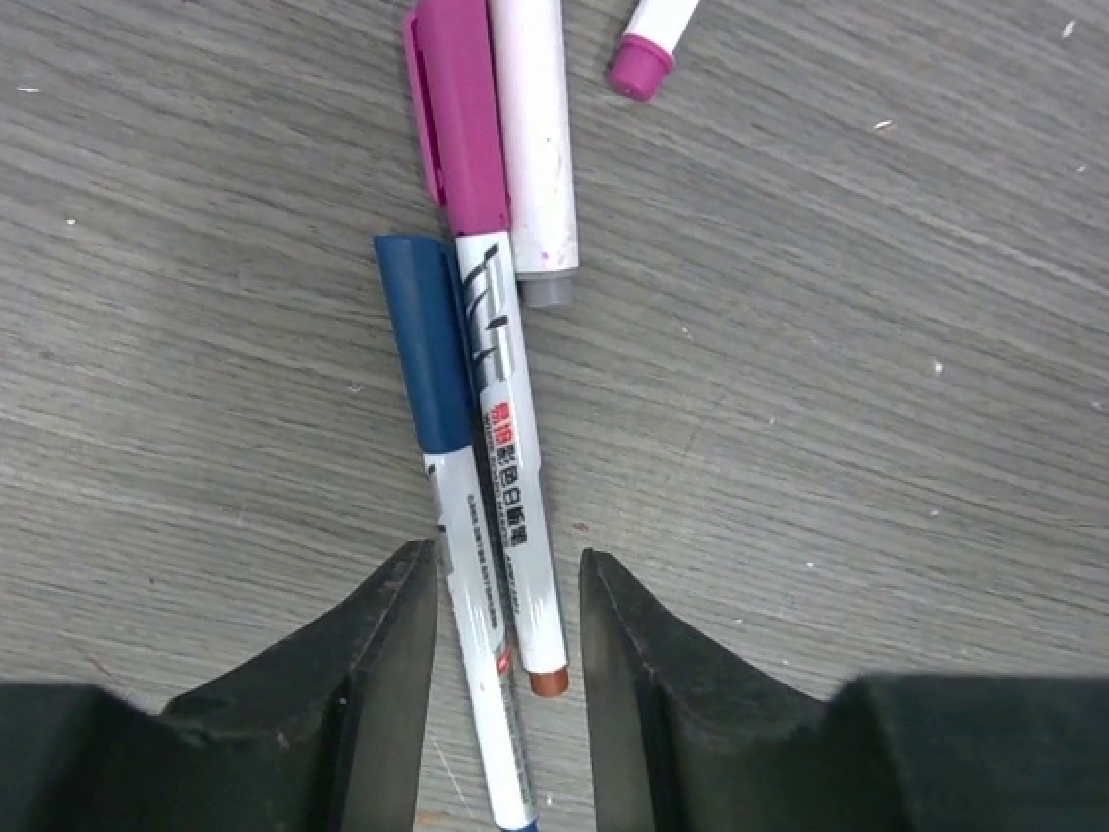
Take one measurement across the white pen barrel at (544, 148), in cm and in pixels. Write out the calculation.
True size ≈ 1.2 cm
Edge pixels: (504, 152), (570, 147)
Size in the image = √((570 − 504)² + (152 − 147)²) = 66 px
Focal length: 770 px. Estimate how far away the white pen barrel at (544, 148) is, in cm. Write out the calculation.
Depth = focal length × true size ÷ size in the image = 770 × 1.2 ÷ 66 = 14.0 cm
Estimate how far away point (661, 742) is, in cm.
6.9
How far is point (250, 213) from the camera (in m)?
0.142
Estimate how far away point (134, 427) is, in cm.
15.0
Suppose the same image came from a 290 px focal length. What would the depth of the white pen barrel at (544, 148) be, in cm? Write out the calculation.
Depth = focal length × true size ÷ size in the image = 290 × 1.2 ÷ 66 = 5.3 cm
